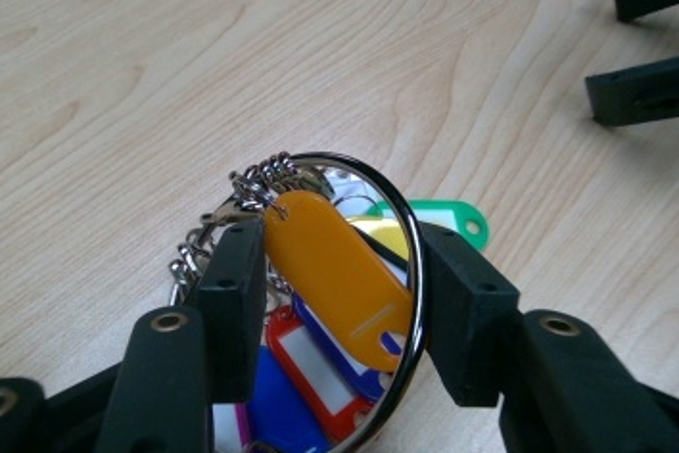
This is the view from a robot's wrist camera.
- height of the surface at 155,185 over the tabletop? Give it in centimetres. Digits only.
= 0.0
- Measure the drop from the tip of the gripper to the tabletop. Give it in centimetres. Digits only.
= 3.3
